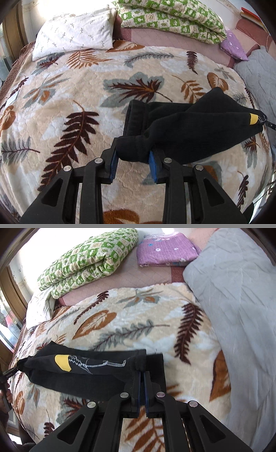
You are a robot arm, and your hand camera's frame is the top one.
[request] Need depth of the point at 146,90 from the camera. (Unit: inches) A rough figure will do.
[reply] Roughly 9 in from the viewpoint.
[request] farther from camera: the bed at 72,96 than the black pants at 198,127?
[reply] yep
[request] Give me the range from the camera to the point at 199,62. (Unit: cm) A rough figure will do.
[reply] About 38 cm.
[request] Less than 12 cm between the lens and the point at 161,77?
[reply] nope
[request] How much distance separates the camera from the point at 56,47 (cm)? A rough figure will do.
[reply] The camera is 27 cm from the point at 56,47.
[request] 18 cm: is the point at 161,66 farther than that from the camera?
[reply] yep
